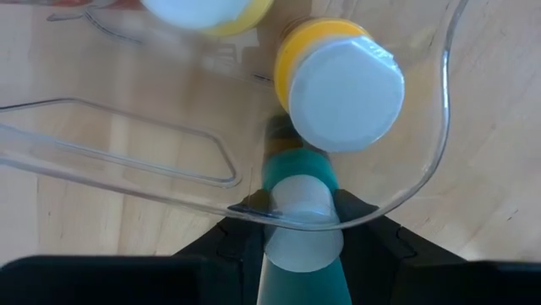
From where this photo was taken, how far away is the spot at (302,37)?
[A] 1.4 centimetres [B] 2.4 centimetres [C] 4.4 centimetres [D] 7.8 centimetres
D
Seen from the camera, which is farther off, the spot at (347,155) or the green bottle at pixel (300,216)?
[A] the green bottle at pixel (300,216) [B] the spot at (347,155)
B
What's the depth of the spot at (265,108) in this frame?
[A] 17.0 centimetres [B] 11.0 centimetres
A
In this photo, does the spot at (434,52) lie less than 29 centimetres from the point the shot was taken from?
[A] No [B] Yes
B
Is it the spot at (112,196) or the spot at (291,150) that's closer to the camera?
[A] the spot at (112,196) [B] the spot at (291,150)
B
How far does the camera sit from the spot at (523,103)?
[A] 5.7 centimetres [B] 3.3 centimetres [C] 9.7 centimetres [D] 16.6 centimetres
D
